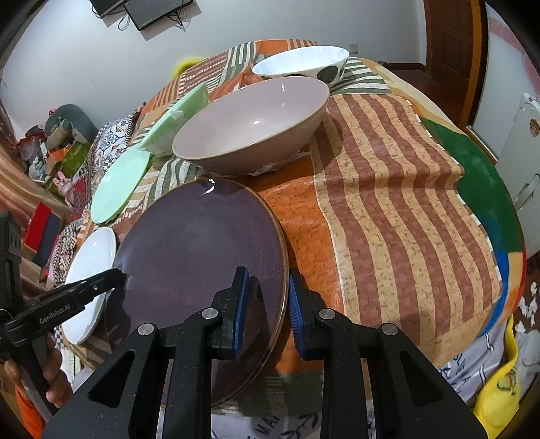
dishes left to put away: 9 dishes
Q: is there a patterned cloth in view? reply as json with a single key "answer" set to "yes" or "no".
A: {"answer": "yes"}
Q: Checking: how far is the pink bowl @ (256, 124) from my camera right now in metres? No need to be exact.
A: 0.22
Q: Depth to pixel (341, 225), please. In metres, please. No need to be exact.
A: 0.13
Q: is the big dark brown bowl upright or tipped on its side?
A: it's tipped on its side, with its open face towards the camera.
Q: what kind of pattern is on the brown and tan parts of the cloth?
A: wavy stripes
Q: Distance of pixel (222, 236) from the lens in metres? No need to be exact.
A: 0.15
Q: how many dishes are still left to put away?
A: 9 dishes
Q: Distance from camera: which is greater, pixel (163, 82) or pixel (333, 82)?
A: pixel (163, 82)
